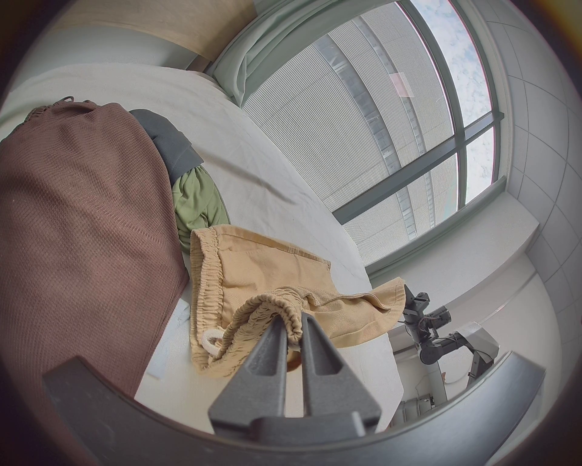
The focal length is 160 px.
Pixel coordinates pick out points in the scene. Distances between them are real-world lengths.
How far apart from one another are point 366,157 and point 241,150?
110.9cm

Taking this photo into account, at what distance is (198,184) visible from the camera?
0.20 meters

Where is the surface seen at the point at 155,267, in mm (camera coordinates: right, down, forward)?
(-131, 32, 120)

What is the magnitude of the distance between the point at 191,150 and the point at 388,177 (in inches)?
62.33

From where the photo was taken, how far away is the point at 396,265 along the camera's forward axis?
1784 millimetres

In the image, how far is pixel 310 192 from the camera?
1021 mm

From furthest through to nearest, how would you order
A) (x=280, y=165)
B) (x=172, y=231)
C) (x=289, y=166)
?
(x=289, y=166) → (x=280, y=165) → (x=172, y=231)

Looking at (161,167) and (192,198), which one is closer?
(161,167)

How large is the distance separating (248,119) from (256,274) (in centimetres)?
95.3

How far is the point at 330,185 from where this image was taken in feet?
4.29

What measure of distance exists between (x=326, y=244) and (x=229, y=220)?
52.4 centimetres

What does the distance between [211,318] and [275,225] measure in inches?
11.35

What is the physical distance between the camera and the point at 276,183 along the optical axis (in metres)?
0.56

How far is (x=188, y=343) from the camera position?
12.7 centimetres

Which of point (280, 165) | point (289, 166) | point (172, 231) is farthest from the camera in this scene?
point (289, 166)

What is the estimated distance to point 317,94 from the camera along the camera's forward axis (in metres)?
0.81

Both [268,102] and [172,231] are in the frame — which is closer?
[172,231]

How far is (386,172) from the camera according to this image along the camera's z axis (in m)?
1.26

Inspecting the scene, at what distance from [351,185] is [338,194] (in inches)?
5.63

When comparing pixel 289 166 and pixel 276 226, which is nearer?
pixel 276 226

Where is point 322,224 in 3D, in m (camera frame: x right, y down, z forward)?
(0.165, -0.045, 0.817)

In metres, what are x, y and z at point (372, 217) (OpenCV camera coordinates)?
(0.848, -0.170, 1.509)

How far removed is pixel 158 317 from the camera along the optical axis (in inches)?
4.10
